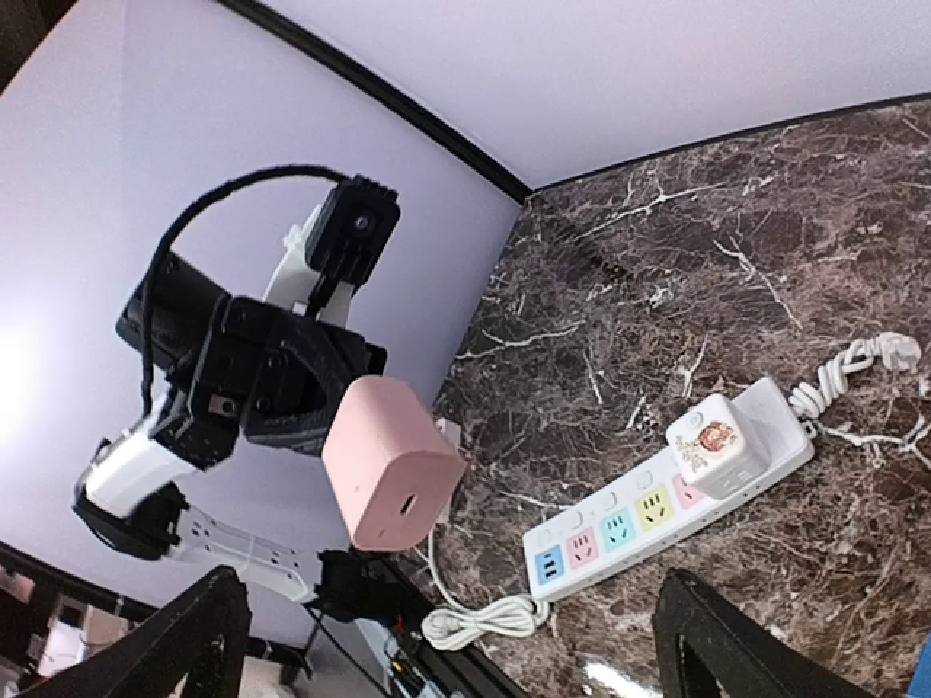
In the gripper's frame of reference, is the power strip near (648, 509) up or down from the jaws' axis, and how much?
You'd move 8.4 inches down.
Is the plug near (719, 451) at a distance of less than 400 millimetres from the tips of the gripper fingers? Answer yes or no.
Yes
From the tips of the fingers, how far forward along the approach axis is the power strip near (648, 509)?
Something like 9.4 inches.
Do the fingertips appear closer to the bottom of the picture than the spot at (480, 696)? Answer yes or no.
No.
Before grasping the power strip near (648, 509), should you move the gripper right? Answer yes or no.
Yes
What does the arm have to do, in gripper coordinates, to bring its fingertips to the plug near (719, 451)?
Shift 7.4 inches right, 4.4 inches down and 7.5 inches forward.
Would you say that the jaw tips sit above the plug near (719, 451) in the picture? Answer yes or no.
No.
